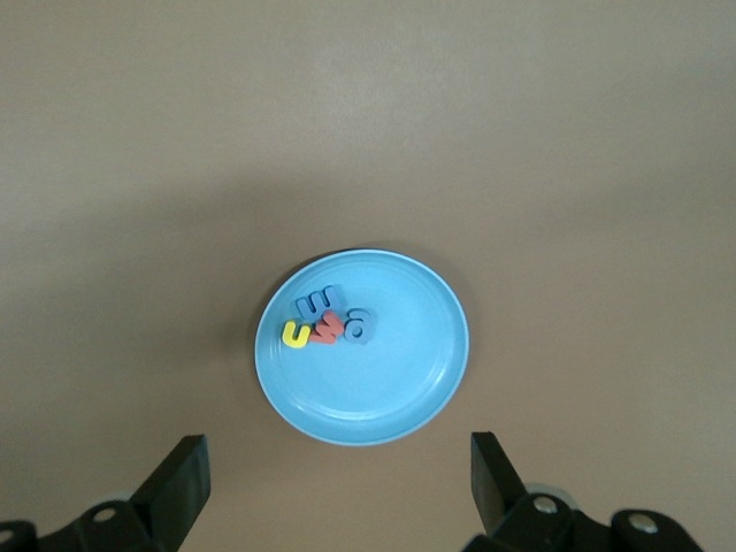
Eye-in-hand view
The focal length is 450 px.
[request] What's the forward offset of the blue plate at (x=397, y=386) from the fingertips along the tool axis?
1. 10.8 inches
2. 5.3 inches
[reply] 1
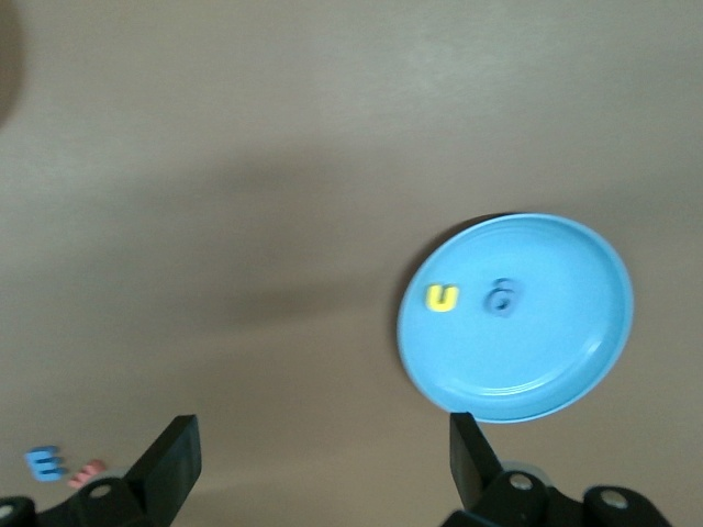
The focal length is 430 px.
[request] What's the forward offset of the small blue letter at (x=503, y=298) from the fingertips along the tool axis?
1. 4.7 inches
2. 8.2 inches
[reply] 2
